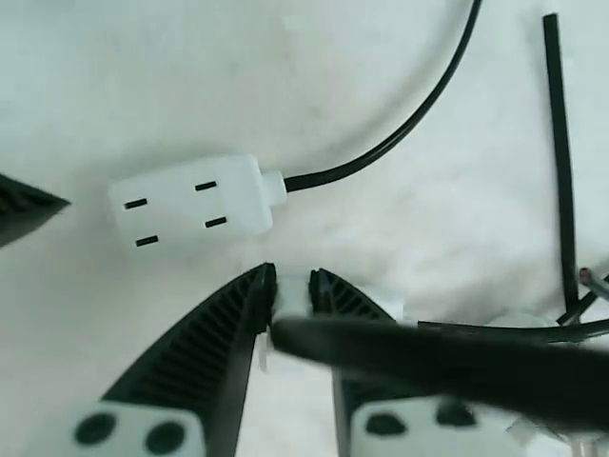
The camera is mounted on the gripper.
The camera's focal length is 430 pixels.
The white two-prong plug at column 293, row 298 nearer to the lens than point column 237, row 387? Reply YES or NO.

NO.

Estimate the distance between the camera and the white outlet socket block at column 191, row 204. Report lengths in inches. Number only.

5.1

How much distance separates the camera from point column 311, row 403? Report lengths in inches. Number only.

6.3

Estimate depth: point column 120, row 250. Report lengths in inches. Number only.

5.8

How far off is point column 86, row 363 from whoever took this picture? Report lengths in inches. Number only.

5.8

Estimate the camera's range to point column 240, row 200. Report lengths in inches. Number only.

5.3

